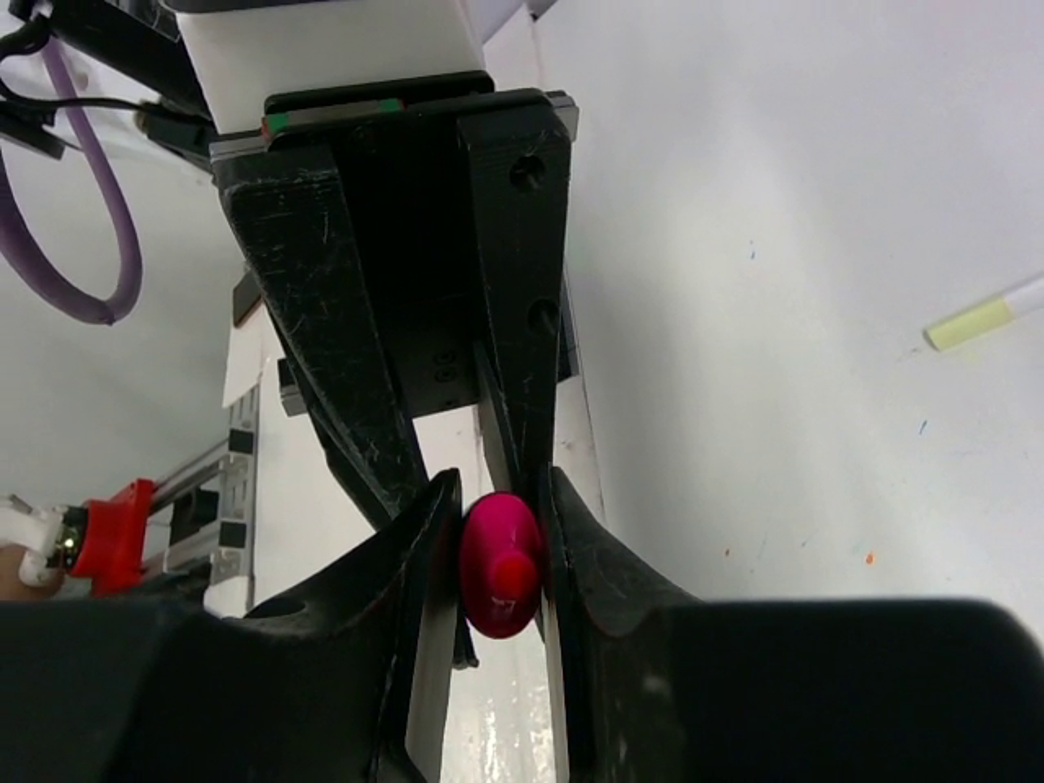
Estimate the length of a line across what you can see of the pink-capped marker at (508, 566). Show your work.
Real size ≈ 1.1 cm
Endpoints: (459, 566), (539, 566)
Size in the image = 539 − 459 = 80 px
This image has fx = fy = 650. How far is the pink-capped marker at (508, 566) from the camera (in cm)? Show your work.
Distance from the camera = focal length × real size ÷ size in the image = 650 × 1.1 ÷ 80 = 8.9 cm
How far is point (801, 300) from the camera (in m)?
0.341
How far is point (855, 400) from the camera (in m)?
0.310
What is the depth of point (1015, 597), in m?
0.251
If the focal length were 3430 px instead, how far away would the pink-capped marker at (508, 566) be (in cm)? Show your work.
Distance from the camera = focal length × real size ÷ size in the image = 3430 × 1.1 ÷ 80 = 47.2 cm
